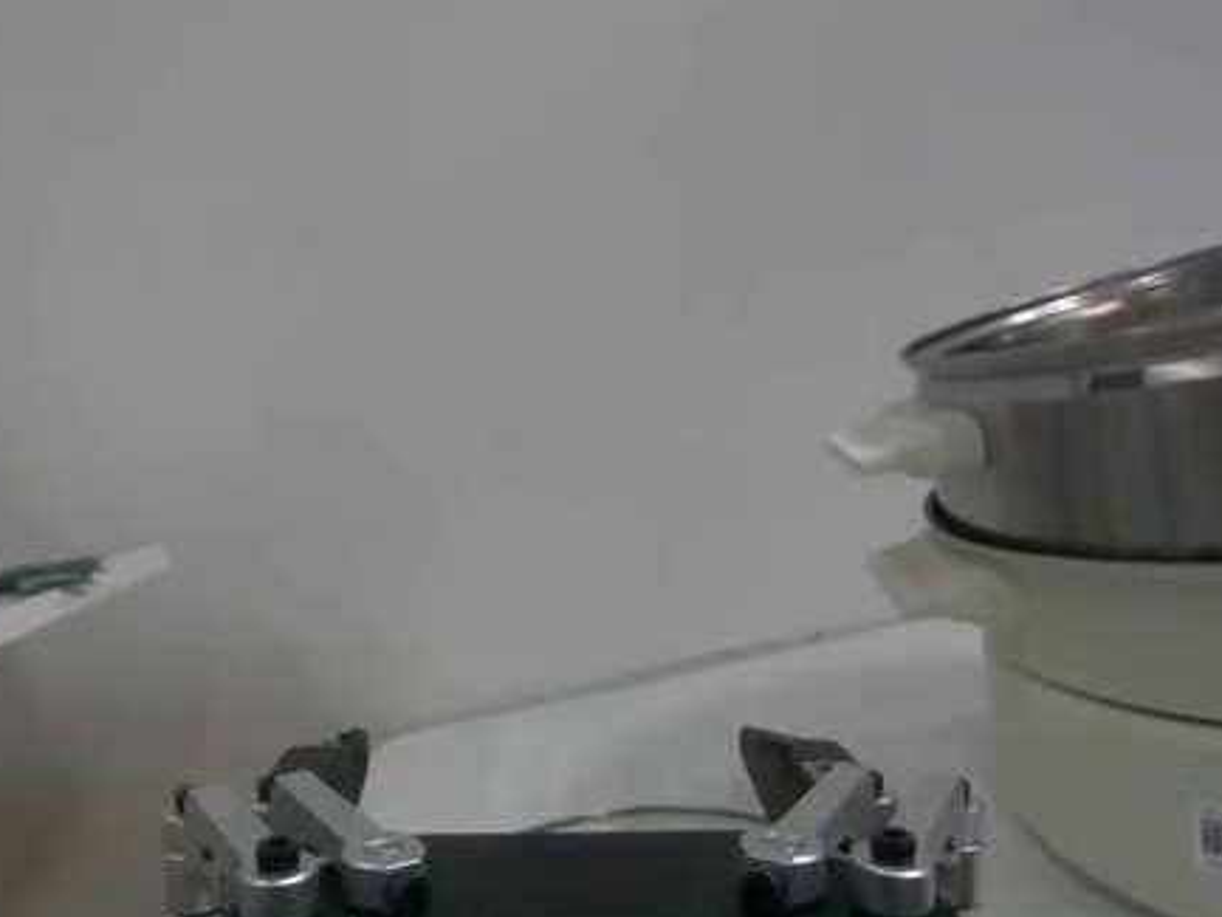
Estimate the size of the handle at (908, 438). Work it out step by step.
True size ≈ 6.1 cm
Opposite edges: (834, 432), (983, 445)
Size in the image = sqrt((983 - 834)^2 + (445 - 432)^2) = 150 px
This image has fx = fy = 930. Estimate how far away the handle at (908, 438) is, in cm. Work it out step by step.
Depth = focal length * true size / size in the image = 930 * 6.1 / 150 = 37.8 cm
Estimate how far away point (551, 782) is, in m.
0.61
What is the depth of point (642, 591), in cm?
73.6
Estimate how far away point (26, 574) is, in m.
0.60
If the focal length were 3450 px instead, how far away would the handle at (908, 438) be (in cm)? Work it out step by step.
Depth = focal length * true size / size in the image = 3450 * 6.1 / 150 = 140.3 cm
